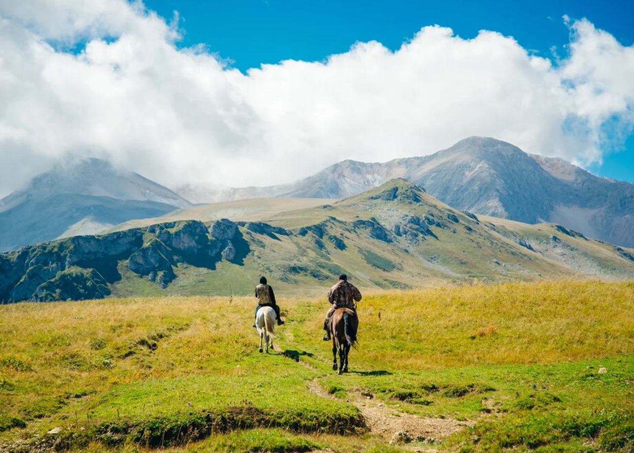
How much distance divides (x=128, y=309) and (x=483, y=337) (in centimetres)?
2621

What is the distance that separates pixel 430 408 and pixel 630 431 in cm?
689

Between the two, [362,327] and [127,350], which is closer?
[127,350]

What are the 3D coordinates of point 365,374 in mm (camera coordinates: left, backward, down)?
(-2499, -22109, 7649)

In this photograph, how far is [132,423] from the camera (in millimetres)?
13805

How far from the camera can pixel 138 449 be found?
1277 centimetres

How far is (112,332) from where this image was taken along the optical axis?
26.7 metres

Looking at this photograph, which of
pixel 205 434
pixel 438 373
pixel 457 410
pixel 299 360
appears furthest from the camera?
pixel 299 360

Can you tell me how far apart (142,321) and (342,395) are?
17.4m

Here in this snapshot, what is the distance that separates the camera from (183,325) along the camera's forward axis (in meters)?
30.4

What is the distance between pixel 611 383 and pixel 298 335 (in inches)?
800

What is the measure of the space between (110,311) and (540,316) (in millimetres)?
30724

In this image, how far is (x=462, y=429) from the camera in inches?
557

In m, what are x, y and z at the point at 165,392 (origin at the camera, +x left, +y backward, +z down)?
(6.11, -17.25, 6.66)

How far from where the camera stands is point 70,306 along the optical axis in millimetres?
39719

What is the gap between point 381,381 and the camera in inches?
784

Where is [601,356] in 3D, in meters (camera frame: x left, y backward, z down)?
(-15.06, -22.69, 6.89)

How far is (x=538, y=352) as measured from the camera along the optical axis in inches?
958

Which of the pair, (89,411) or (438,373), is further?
(438,373)

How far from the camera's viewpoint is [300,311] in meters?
40.0

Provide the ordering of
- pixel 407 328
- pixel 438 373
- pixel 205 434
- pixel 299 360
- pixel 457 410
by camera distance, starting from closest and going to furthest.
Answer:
pixel 205 434
pixel 457 410
pixel 438 373
pixel 299 360
pixel 407 328

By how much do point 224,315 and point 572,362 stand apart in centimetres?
2400

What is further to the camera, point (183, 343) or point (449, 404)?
point (183, 343)
